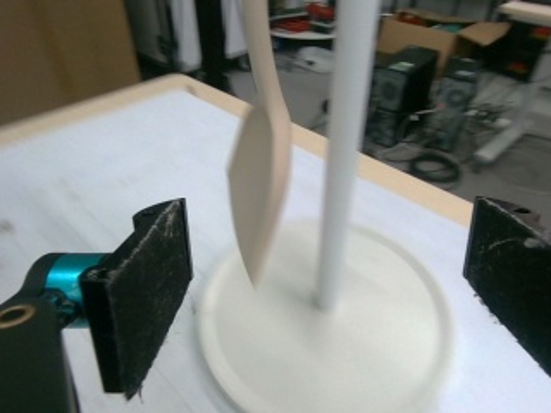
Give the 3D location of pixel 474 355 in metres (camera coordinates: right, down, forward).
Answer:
(0.155, 0.116, 0.285)

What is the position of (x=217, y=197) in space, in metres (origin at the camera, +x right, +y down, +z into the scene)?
(-0.066, -0.011, 0.438)

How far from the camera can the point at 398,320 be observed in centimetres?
29.6

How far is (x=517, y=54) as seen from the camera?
2.345 meters

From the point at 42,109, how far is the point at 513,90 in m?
2.635

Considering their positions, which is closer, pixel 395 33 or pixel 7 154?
pixel 7 154

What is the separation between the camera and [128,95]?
0.703m

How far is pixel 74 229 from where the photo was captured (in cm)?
39.6

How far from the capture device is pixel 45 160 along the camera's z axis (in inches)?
19.52

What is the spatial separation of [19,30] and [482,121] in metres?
2.250

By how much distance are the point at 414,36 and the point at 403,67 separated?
98.3 cm

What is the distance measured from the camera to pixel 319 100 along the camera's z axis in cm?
223.9

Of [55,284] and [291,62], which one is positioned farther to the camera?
[291,62]

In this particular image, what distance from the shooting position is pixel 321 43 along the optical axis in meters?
2.865

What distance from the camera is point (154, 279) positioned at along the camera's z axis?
3.17 inches

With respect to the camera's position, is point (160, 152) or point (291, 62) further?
point (291, 62)

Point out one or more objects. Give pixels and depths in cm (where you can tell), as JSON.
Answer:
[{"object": "spatula", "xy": [262, 181]}, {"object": "pole", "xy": [346, 155], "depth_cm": 21.5}]

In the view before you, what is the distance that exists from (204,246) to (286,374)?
6.22 inches
